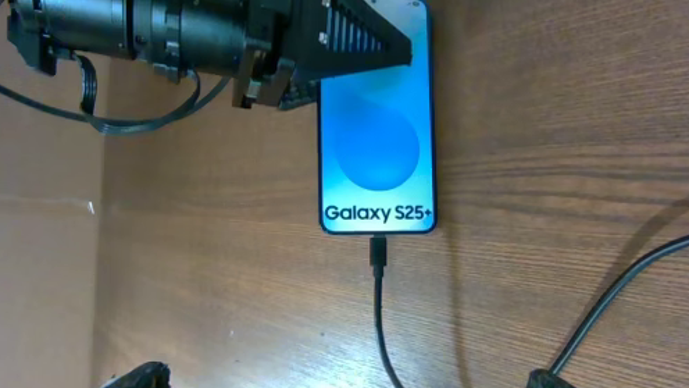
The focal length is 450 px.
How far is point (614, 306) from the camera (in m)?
0.220
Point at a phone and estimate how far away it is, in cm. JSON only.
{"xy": [374, 104], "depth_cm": 28.7}
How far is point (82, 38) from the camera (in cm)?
22.1
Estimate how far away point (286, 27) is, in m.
0.231
